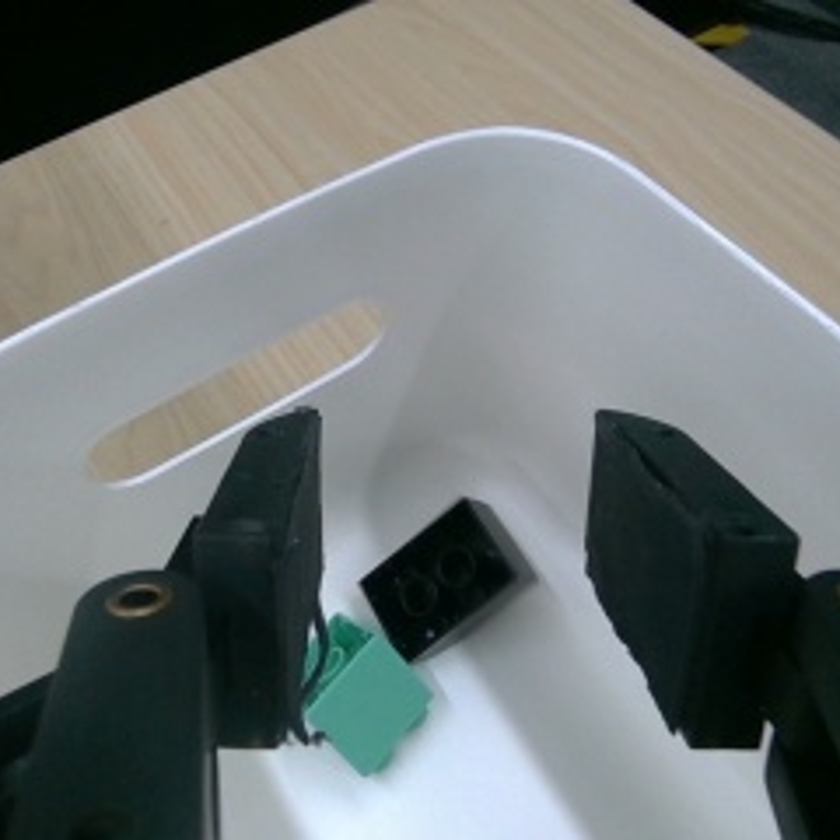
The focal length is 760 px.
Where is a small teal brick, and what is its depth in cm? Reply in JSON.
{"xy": [369, 705], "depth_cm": 22.1}
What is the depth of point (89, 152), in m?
0.39
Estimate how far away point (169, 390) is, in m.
0.17
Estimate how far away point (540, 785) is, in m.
0.23
